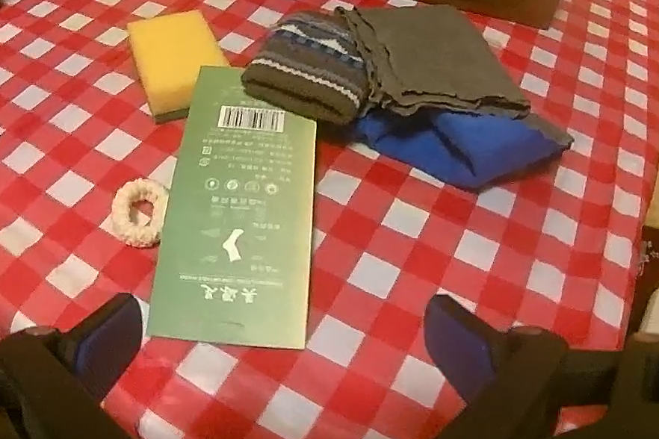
the blue cloth at pixel x=471, y=151 grasp width - 0.055 metres.
the blue cloth at pixel x=471, y=151 z-depth - 0.380 metres.
camera depth of the yellow sponge - 0.455 metres.
the grey cloth at pixel x=425, y=53 camera distance - 0.445 metres.
